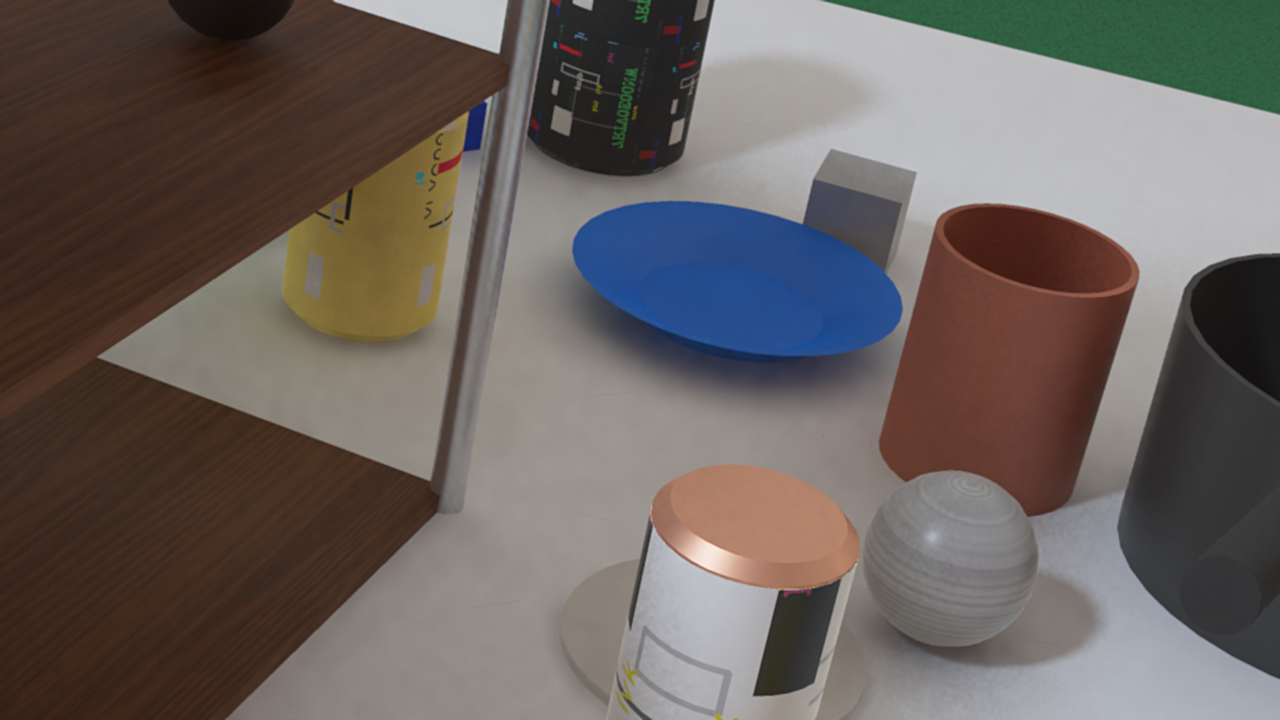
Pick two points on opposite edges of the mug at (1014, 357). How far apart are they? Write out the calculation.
Actual span ≈ 7.6 cm
Edge pixels: (908, 327), (1106, 383)
Span in pixels = √((1106 − 908)² + (383 − 327)²) = 206 px
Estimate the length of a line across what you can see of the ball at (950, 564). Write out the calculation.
Actual span ≈ 5.7 cm
Edge pixels: (950, 471), (950, 646)
Span in pixels = 646 − 471 = 175 px
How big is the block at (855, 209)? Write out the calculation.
Actual span ≈ 4.3 cm
Edge pixels: (809, 197), (903, 223)
Span in pixels = √((903 − 809)² + (223 − 197)²) = 98 px
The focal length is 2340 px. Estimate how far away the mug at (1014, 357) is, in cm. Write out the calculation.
Depth = focal length × actual span / span in pixels = 2340 × 7.6 / 206 = 86.3 cm
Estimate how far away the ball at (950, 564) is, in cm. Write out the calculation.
Depth = focal length × actual span / span in pixels = 2340 × 5.7 / 175 = 76.2 cm
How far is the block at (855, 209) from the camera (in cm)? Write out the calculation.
Depth = focal length × actual span / span in pixels = 2340 × 4.3 / 98 = 102.7 cm
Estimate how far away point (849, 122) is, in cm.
121.0
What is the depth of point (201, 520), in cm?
76.3
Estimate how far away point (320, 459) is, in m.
0.810
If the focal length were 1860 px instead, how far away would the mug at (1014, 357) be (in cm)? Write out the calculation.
Depth = focal length × actual span / span in pixels = 1860 × 7.6 / 206 = 68.6 cm
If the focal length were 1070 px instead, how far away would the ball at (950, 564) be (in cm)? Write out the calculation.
Depth = focal length × actual span / span in pixels = 1070 × 5.7 / 175 = 34.9 cm
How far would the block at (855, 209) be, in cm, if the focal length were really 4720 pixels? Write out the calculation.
Depth = focal length × actual span / span in pixels = 4720 × 4.3 / 98 = 207.1 cm
